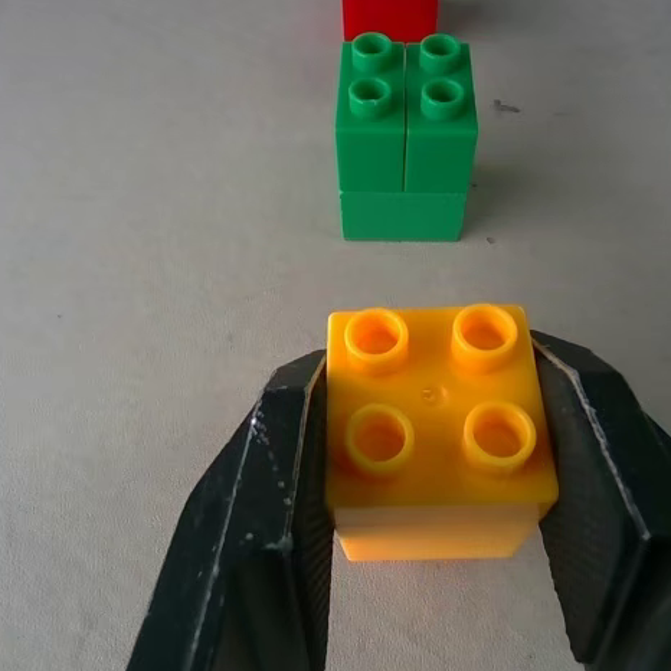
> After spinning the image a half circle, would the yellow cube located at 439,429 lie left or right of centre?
left
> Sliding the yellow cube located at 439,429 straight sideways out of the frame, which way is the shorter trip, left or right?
right
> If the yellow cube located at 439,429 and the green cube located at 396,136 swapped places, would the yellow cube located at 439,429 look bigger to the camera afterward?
no
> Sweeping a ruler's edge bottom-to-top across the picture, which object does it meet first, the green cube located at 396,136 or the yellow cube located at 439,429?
the yellow cube
